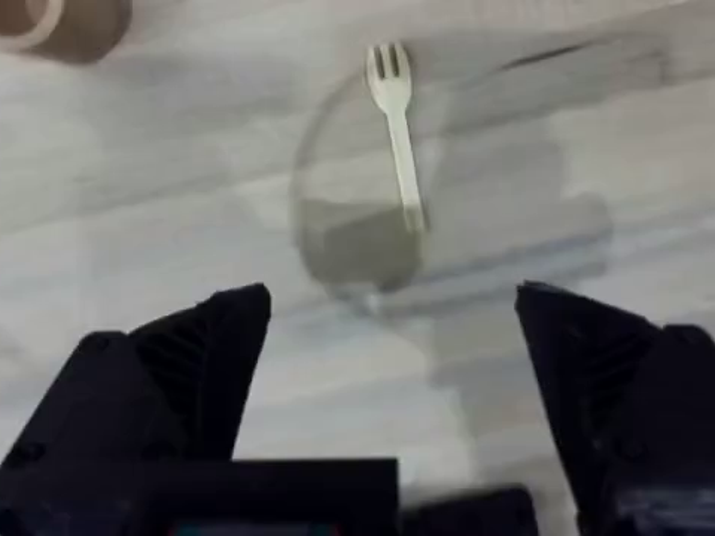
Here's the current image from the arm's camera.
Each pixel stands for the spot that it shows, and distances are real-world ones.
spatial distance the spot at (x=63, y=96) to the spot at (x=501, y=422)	35 cm
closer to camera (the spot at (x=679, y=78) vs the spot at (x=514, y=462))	the spot at (x=679, y=78)
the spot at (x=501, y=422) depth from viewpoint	37 cm
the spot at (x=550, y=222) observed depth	34 cm
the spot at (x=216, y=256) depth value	35 cm
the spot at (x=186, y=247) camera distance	35 cm
